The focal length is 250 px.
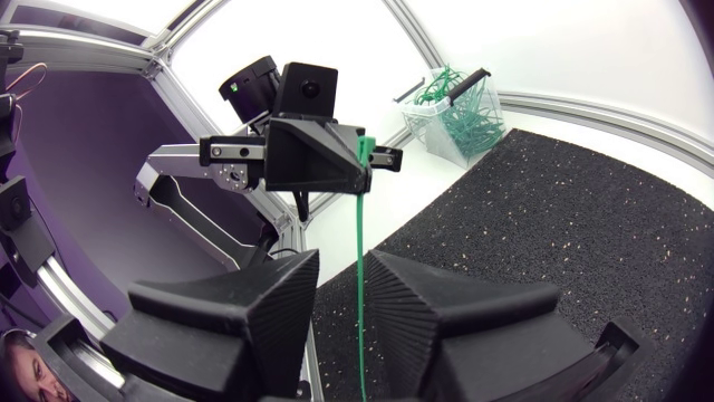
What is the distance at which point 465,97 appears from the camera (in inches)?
16.90

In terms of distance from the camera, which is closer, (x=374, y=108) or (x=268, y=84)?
(x=268, y=84)

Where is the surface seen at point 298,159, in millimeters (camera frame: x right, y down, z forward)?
(-30, -18, 158)

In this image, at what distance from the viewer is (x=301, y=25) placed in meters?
0.66

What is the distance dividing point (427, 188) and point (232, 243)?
424 mm

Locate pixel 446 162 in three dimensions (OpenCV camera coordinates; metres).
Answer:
(0.244, -0.063, 0.583)

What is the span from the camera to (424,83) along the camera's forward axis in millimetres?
660

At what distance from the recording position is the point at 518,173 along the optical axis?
1.248 feet

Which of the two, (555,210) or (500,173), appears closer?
(555,210)

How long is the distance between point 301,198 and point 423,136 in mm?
453

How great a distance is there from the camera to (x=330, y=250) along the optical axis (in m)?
0.62

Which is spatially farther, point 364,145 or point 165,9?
point 165,9

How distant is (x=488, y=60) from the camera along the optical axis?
552 mm

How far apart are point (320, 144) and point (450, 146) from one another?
44.0 cm

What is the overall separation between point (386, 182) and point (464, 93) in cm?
34.4

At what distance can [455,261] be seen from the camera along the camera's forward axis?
13.64 inches

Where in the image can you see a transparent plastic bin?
(453, 106)

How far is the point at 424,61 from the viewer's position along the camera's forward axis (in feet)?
2.52
